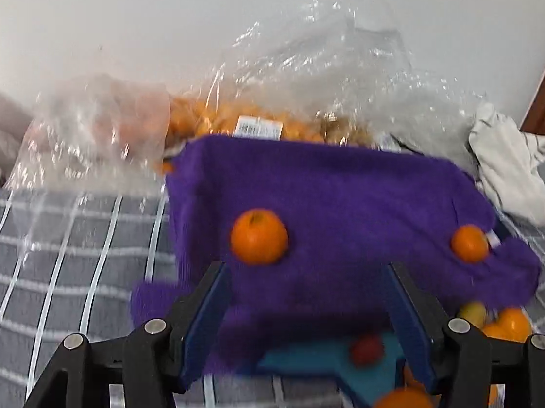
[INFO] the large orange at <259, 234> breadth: 43 mm
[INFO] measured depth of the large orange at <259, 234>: 212 mm
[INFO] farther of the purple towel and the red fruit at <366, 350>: the purple towel
